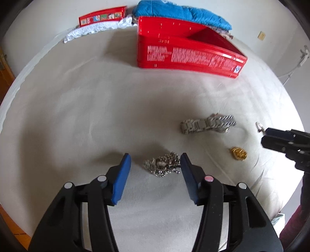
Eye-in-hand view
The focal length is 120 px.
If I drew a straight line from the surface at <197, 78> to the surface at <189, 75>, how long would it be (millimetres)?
16 mm.
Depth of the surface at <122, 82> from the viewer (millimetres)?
182 mm.
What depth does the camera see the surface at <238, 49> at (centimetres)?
19.8 cm.
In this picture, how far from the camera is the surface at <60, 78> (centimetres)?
18.2 cm.
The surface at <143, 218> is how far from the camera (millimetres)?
99 mm.
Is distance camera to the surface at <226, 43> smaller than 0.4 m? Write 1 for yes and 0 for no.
1
